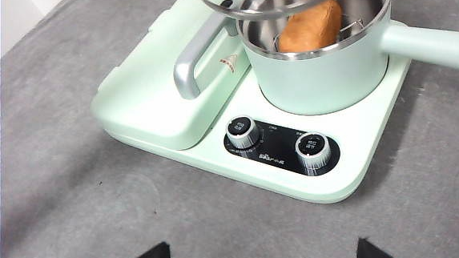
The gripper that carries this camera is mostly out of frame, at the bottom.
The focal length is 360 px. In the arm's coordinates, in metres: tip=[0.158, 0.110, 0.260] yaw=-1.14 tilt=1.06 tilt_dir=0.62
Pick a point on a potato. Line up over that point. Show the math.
Potato: pixel (312, 29)
Spot straight below the gripper: below the picture
Error right in the picture ≈ 0.017 m
Error up in the picture ≈ 0.273 m
Picture right, in the arm's axes = (cos(yaw), sin(yaw)) = (cos(-1.14), sin(-1.14)) = (0.418, -0.909)
Picture up, in the arm's axes = (-sin(yaw), cos(yaw)) = (0.909, 0.418)
Move = error right × picture right + error up × picture up = 0.017 × (0.418, -0.909) + 0.273 × (0.909, 0.418) = (0.255, 0.099) m
New position = tip + move = (0.158, 0.110) + (0.255, 0.099) = (0.413, 0.209) m
Distance to move = √(0.255² + 0.099²) = 0.274 m
Lined up to begin with (within 0.02 m)? 0.274 ≥ 0.02, so no
